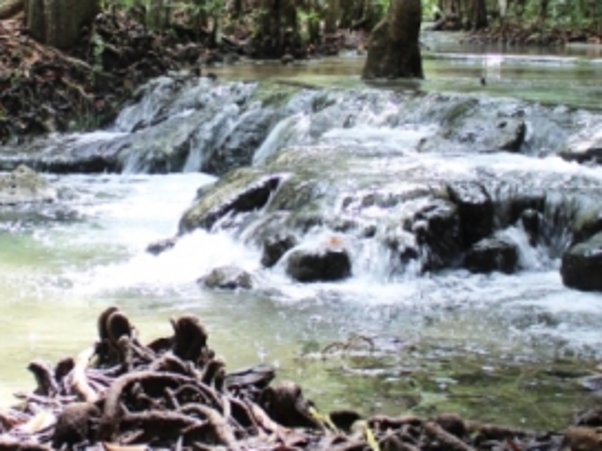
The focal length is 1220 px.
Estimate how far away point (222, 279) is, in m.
7.191
